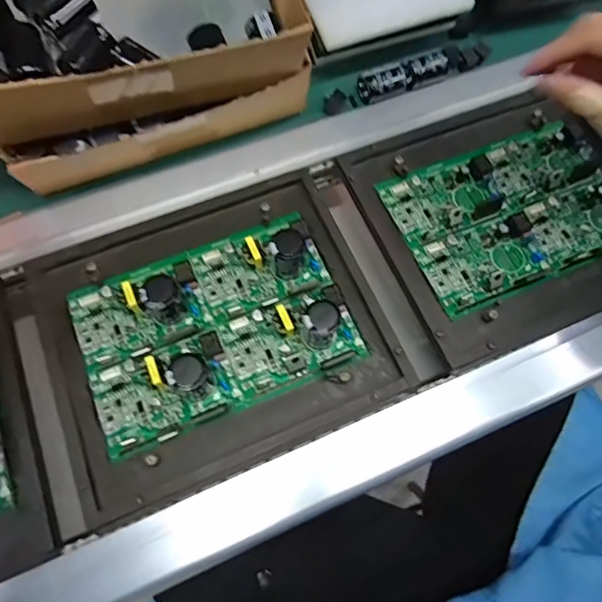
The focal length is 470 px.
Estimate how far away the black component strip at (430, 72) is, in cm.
49.1
